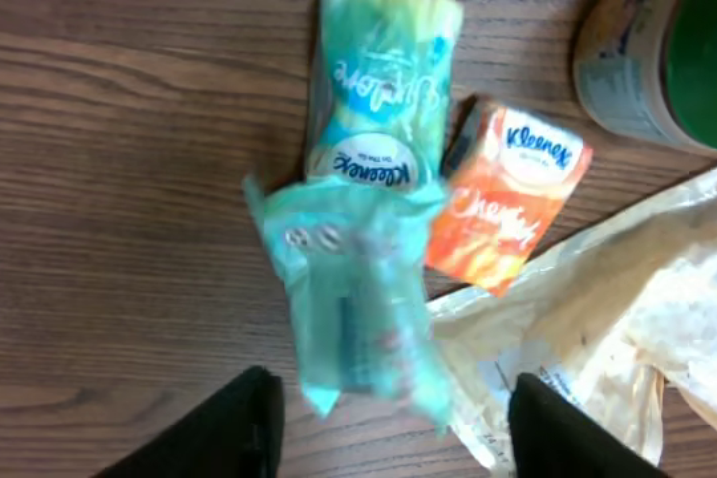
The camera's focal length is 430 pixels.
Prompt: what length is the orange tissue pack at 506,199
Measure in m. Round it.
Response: 0.07 m

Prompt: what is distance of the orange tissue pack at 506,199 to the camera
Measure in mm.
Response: 173 mm

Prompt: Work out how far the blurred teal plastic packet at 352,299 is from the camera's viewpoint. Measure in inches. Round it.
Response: 6 in

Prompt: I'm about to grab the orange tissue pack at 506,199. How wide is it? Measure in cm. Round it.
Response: 5 cm

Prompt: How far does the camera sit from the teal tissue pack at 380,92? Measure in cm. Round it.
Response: 15 cm

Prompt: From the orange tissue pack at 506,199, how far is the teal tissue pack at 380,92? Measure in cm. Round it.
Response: 6 cm

